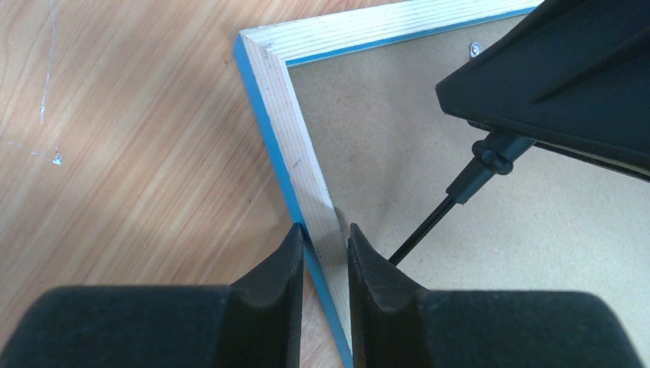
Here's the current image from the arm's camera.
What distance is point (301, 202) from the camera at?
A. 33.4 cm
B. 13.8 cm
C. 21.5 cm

B

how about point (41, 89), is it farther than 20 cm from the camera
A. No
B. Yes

A

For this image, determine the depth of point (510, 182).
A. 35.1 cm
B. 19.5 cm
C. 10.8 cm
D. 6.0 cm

B

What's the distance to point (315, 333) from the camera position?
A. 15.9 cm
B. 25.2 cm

A

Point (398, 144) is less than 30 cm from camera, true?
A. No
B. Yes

B

